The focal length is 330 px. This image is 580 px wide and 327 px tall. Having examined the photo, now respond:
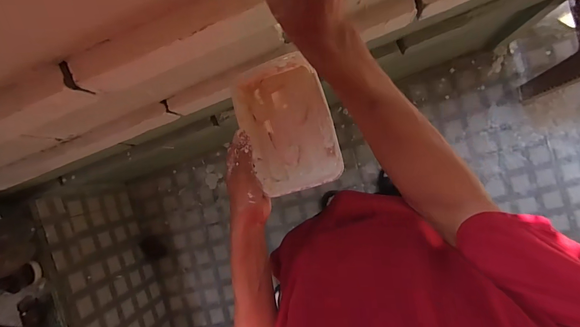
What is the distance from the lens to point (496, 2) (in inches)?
34.05

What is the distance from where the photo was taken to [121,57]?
54.3 centimetres

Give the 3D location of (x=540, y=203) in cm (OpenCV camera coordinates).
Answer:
(104.1, 16.5, 136.4)

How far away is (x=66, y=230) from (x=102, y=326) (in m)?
0.39

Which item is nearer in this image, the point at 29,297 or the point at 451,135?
the point at 29,297

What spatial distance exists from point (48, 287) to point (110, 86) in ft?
2.96

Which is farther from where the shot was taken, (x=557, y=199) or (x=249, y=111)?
(x=557, y=199)

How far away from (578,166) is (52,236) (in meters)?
2.06

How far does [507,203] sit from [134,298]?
1.66 m

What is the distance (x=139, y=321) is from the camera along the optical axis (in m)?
1.40

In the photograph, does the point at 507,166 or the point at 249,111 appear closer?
the point at 249,111

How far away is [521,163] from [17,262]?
1916 mm

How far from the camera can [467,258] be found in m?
0.31

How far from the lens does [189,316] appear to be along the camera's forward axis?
1.58m

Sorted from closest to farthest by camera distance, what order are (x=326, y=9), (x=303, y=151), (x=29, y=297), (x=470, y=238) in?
1. (x=326, y=9)
2. (x=470, y=238)
3. (x=303, y=151)
4. (x=29, y=297)

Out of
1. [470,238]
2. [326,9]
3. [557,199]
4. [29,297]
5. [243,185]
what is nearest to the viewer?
[326,9]

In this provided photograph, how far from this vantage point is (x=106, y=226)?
1400mm

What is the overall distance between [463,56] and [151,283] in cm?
172.5

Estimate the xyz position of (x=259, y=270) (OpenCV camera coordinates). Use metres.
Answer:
(-0.040, 0.141, 0.433)

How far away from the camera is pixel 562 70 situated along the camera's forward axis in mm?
1134

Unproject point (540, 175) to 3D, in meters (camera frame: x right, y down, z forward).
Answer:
(1.051, 0.050, 1.378)

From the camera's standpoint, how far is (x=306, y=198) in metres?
1.53

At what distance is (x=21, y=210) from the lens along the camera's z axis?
107.3 centimetres
